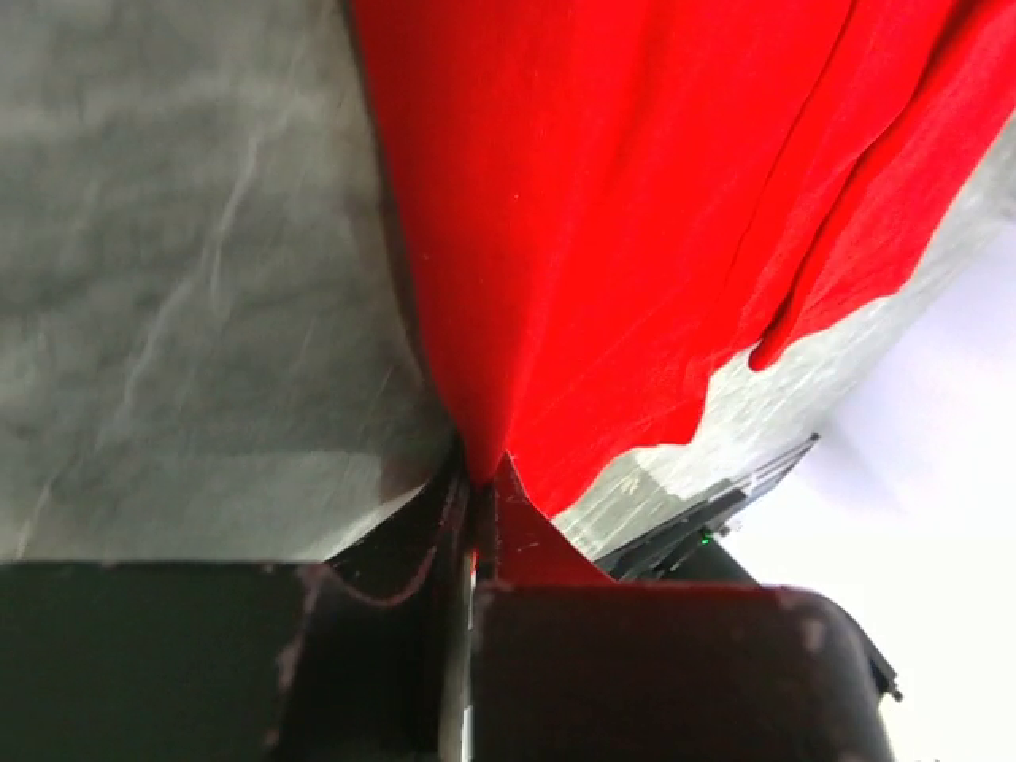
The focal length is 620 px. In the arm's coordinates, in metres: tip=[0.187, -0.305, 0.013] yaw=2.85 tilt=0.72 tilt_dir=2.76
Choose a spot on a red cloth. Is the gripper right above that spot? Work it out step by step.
Red cloth: pixel (619, 173)
Going straight down, the gripper lands at: (468, 445)
Error right in the picture ≈ 0.035 m
Error up in the picture ≈ 0.063 m
Picture right, in the arm's axes = (cos(yaw), sin(yaw)) = (cos(2.85), sin(2.85)) = (-0.958, 0.287)
Picture up, in the arm's axes = (-sin(yaw), cos(yaw)) = (-0.287, -0.958)
Move = error right × picture right + error up × picture up = 0.035 × (-0.958, 0.287) + 0.063 × (-0.287, -0.958) = (-0.052, -0.050) m
New position = tip + move = (0.187, -0.305) + (-0.052, -0.050) = (0.135, -0.355) m
Distance to move = √((-0.052)² + (-0.050)²) = 0.072 m
Lined up (within 0.02 m)? 0.072 ≥ 0.02, so no
